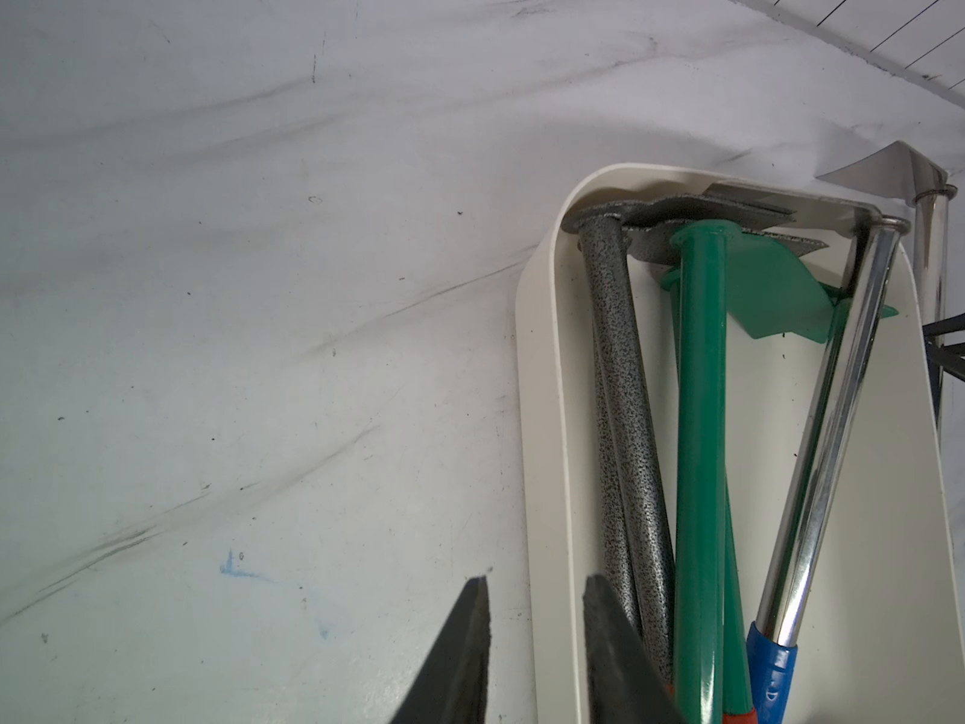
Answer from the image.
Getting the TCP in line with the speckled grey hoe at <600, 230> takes 4.1 centimetres right and 5.1 centimetres up.
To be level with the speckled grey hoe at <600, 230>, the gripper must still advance 15.0 centimetres.
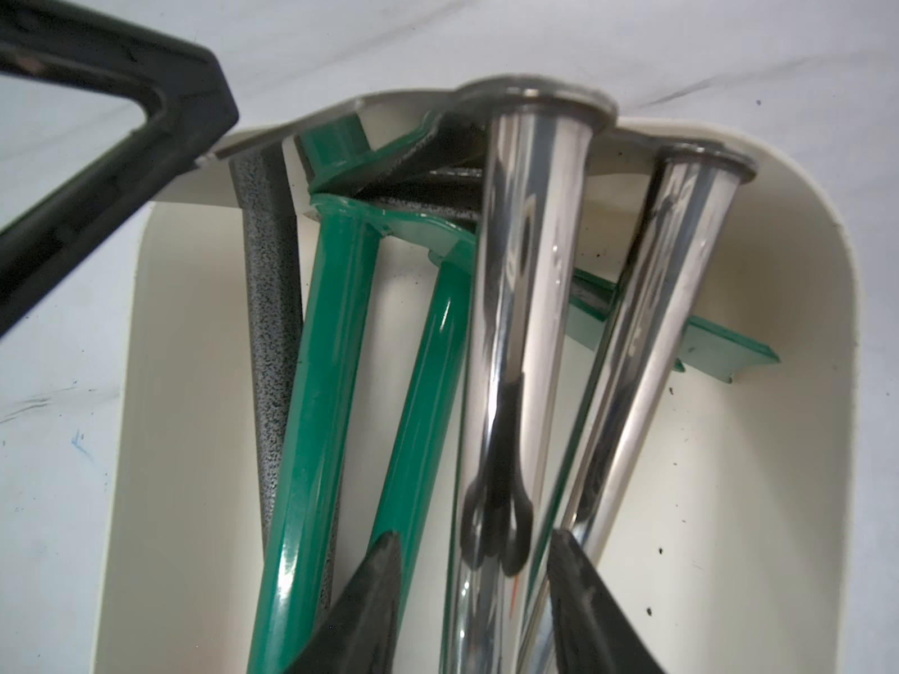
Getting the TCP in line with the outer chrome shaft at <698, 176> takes 5.9 centimetres right and 7.8 centimetres up.
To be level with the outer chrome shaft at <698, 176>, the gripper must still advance 4.9 centimetres.
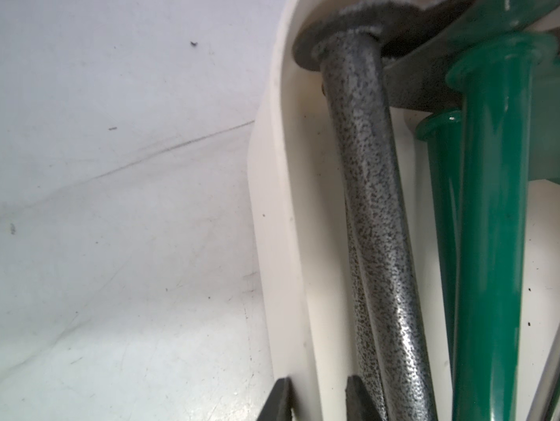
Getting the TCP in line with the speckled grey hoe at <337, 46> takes 1.0 centimetres right and 10.1 centimetres up.
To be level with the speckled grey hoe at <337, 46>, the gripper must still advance 4.3 centimetres.
